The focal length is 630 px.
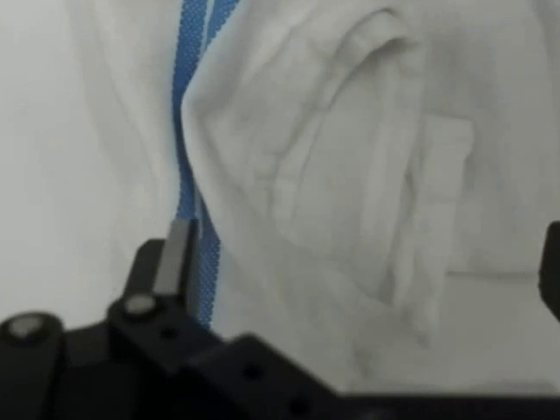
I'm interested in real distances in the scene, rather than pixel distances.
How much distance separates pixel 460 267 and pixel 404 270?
0.077 ft

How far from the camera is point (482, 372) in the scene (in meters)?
0.289

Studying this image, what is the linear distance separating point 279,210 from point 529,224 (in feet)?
0.339

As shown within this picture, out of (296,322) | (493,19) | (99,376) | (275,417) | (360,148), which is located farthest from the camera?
(296,322)

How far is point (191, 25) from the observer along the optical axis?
0.840 feet

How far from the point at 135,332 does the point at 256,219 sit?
0.179 metres

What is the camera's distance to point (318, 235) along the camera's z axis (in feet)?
0.944

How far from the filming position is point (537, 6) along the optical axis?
0.234 meters

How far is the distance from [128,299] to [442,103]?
177mm

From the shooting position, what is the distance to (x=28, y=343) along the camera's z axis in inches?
4.02

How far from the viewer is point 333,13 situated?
254mm

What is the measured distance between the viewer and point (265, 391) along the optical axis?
0.089m

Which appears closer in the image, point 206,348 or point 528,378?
point 206,348

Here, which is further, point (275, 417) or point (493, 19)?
point (493, 19)

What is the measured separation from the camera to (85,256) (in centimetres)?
32.8

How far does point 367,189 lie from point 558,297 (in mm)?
122

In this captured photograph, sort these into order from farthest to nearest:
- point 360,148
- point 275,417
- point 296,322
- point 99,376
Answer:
point 296,322, point 360,148, point 99,376, point 275,417

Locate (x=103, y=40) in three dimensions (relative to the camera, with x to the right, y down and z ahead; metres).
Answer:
(-0.075, -0.072, 0.262)

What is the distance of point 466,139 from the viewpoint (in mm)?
257

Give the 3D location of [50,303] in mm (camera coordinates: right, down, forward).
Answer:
(-126, 51, 345)

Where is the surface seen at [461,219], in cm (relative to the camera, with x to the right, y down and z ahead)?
(7.5, 0.4, 26.8)

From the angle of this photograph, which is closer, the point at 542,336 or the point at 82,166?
the point at 542,336

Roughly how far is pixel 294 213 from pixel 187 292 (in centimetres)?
16.0
